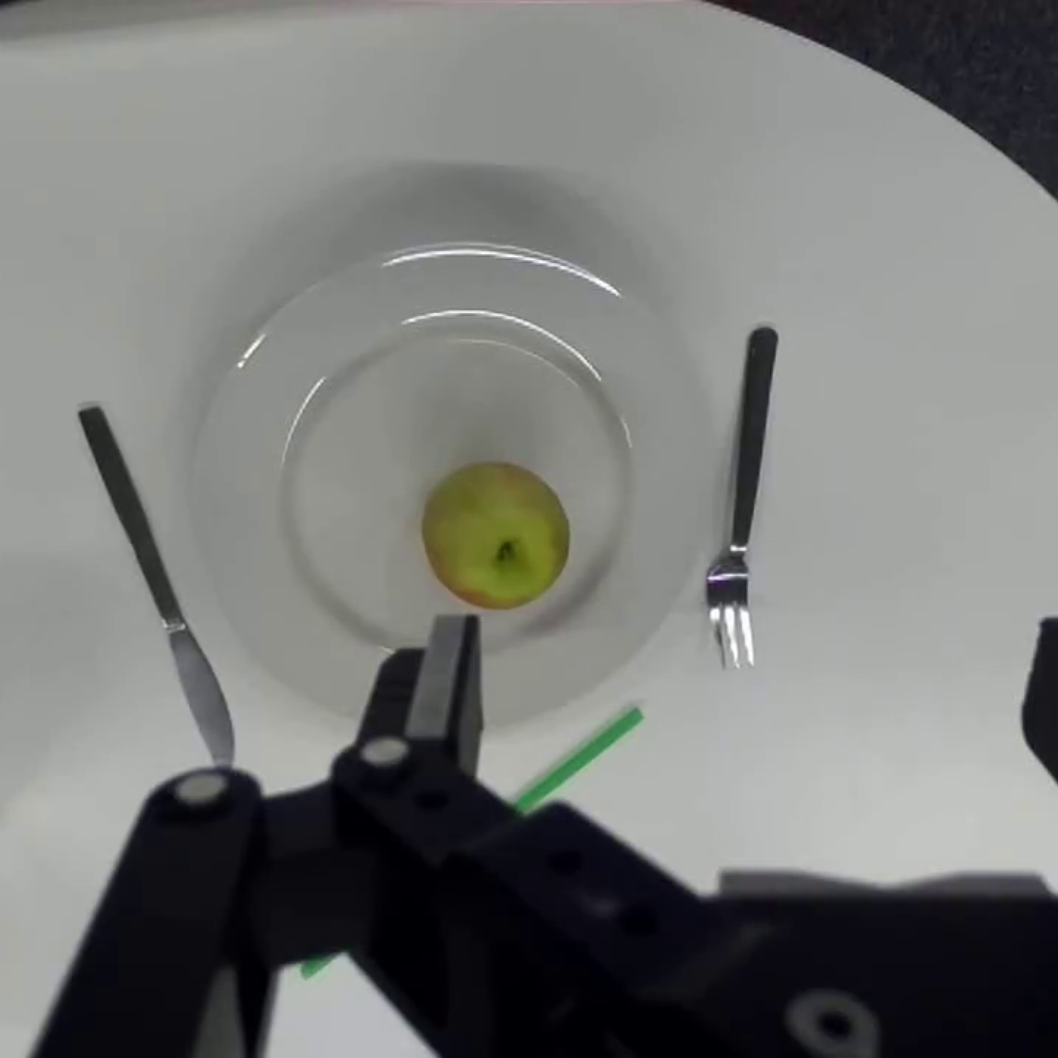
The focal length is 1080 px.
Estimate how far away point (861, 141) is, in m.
0.511
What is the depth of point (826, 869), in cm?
67.8
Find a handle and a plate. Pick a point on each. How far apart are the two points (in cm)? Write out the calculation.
Handle: at (758, 372), depth ≈ 54.0 cm
Plate: at (465, 354), depth ≈ 49.6 cm
Difference in the image plane ≈ 14.3 cm
Depth difference = 54.0 - 49.6 = 4.4 cm
Total distance = sqrt(difference in the image plane^2 + depth difference^2) = sqrt(14.3^2 + 4.4^2) = 15.0 cm
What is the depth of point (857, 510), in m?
0.585
